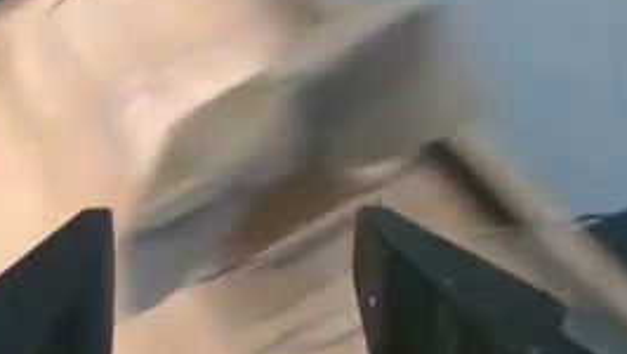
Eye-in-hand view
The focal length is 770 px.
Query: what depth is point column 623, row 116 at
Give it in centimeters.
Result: Maybe 154.5 centimeters.
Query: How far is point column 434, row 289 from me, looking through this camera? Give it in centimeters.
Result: Roughly 8.6 centimeters.
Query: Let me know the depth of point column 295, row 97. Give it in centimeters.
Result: Approximately 34.1 centimeters.
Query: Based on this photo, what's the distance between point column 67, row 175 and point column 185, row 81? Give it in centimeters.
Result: About 12.1 centimeters.
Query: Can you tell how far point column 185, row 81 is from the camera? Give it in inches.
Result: Maybe 23.8 inches.
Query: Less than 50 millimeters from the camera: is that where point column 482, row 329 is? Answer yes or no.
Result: No.
